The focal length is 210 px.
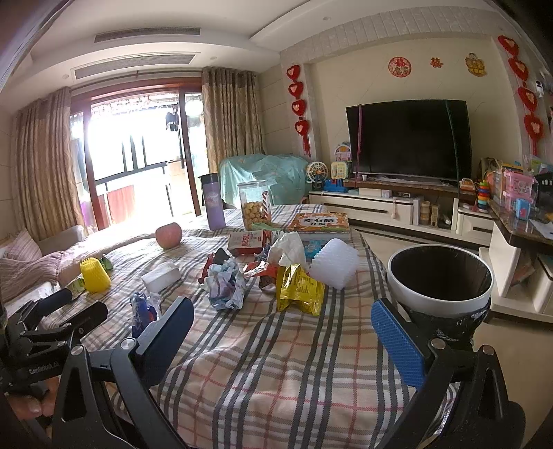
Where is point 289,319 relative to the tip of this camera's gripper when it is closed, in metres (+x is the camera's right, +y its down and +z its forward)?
(0.011, 0.068, 0.128)

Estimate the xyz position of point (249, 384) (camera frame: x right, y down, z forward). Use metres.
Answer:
(-0.030, 0.145, 0.171)

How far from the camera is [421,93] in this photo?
124.7cm

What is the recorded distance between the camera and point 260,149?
2805 mm

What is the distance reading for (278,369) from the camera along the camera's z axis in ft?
0.615

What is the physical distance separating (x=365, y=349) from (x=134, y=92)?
2.984 meters

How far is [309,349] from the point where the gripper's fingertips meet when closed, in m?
0.124

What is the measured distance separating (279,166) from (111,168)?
254.5 centimetres

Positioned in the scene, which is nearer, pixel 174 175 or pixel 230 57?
pixel 230 57

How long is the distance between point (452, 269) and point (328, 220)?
1.129 feet

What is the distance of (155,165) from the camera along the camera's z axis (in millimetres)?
2835

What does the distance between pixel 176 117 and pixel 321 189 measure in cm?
219.8

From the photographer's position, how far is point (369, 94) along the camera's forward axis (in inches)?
63.48

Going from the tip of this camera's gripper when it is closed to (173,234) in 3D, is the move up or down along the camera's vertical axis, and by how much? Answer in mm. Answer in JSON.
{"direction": "up", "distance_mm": 45}

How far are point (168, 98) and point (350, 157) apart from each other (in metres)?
2.664

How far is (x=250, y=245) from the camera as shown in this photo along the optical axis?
0.463 meters

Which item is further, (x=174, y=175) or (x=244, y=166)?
(x=174, y=175)

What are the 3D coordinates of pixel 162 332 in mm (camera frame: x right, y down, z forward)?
(-47, 39, 70)

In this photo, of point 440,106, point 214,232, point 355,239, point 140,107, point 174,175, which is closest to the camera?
point 355,239

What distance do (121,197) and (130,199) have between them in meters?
0.160

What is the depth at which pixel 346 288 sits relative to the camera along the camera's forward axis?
0.303 metres

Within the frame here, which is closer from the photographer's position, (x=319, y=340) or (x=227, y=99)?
(x=319, y=340)

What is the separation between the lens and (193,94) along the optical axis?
2.219 metres

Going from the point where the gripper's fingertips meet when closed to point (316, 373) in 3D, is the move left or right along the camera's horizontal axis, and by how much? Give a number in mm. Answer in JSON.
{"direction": "right", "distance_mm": 35}

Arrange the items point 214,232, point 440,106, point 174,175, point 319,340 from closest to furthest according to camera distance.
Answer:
point 319,340 < point 214,232 < point 440,106 < point 174,175

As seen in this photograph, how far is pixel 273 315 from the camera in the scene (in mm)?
265

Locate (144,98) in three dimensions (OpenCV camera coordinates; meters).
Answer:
(-1.773, -1.814, 1.927)
